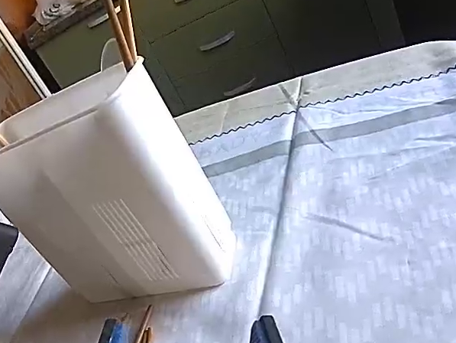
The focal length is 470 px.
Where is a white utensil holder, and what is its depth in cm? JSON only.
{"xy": [98, 177], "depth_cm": 27.7}
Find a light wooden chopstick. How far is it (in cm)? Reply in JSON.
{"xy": [119, 35], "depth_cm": 25.6}
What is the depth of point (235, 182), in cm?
41.5
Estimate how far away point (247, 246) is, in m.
0.35
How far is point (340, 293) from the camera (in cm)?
27.2
